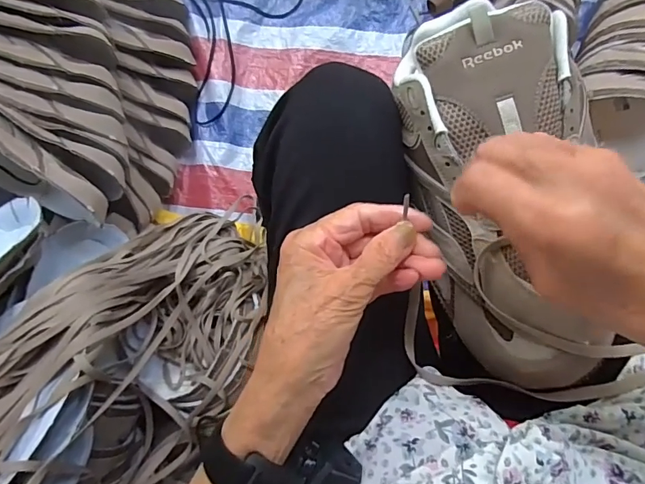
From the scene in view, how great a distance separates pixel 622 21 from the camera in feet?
2.10

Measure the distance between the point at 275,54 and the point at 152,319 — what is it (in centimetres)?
53.3

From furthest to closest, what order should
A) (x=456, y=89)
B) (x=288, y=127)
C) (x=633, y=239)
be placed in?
(x=288, y=127), (x=456, y=89), (x=633, y=239)

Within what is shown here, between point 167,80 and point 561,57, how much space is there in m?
0.68

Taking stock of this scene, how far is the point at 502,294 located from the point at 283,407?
0.542ft

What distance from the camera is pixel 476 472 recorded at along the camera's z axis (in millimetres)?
250

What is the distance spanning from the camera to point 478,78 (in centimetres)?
28.4

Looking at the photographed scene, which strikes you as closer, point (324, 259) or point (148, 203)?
point (324, 259)

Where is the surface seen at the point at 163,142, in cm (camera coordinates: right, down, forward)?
(-28.8, -18.2, 78.5)

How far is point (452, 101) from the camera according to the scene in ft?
0.96

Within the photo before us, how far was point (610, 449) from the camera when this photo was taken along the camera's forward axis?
30.4 cm

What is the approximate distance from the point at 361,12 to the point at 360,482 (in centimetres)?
78.0

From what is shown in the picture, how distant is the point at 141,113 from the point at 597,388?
0.72 m

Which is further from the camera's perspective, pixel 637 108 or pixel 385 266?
pixel 637 108

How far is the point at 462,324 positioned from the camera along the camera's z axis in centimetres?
35.1

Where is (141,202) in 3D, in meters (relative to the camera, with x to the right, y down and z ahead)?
(-0.294, -0.066, 0.712)

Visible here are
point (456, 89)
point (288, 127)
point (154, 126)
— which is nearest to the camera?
point (456, 89)

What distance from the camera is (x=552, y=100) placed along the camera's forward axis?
0.28 meters

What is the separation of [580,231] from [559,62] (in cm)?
16.8

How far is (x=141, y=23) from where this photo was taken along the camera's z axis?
2.462 ft

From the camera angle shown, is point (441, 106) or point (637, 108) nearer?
point (441, 106)

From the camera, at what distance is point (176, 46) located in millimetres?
764

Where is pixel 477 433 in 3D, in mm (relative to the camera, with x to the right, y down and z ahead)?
(98, 120, 286)
